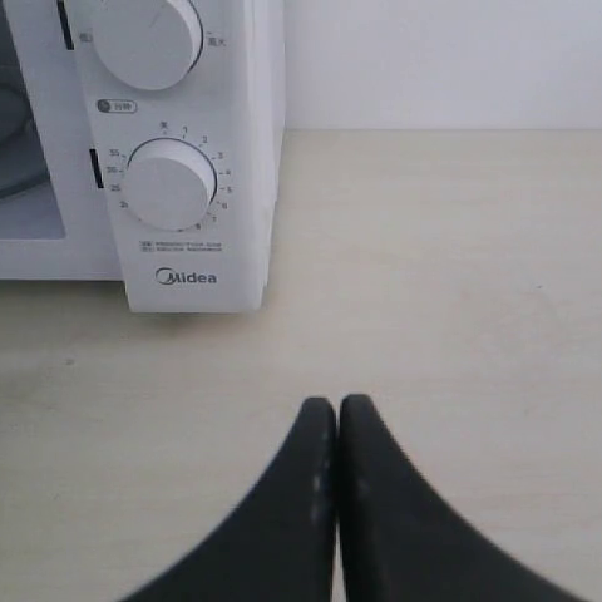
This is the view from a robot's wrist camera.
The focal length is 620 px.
**Question:** How far forward, along the gripper's axis, is the knobs from the tips of the jaws? Answer in a sentence.
**Answer:** The gripper's remaining advance to be level with the knobs is 21 cm.

**Question:** Report the horizontal and vertical correction that brings the gripper in line with the knobs. Answer in a sentence.
**Answer:** Lining the jaws up with the knobs requires a translation of 8 cm to the left and 0 cm up.

